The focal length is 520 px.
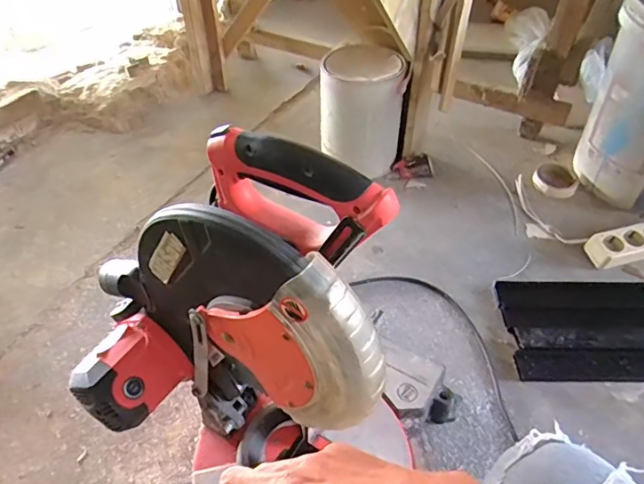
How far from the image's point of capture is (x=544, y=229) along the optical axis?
3.384 ft

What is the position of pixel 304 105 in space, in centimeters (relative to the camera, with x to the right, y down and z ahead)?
(-4.7, -35.4, 134.1)

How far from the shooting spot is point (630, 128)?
0.973 metres

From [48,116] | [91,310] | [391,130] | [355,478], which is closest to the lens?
[355,478]

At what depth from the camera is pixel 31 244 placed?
3.221ft

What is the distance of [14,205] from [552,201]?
3.664ft

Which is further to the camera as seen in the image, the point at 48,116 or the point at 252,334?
the point at 48,116

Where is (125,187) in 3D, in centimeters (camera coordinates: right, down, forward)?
(-42.6, -11.8, 110.6)

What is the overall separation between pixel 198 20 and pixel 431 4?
600 mm

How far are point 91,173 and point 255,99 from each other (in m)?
0.468

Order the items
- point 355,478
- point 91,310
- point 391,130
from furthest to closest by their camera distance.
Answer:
point 391,130
point 91,310
point 355,478

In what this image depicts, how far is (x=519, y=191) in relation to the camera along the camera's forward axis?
1.114 meters

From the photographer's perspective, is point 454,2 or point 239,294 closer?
point 239,294

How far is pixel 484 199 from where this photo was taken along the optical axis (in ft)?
3.628

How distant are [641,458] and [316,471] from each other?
64.1 centimetres

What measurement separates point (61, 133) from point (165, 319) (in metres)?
0.879

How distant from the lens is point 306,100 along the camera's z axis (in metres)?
1.352

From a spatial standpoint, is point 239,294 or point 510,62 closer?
point 239,294

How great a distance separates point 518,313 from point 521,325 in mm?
20

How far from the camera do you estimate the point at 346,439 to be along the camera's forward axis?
0.676 meters

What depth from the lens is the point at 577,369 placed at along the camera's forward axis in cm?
80.2

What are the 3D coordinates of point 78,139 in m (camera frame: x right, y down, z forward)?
(-0.585, -0.246, 1.222)

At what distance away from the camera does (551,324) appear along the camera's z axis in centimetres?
85.4
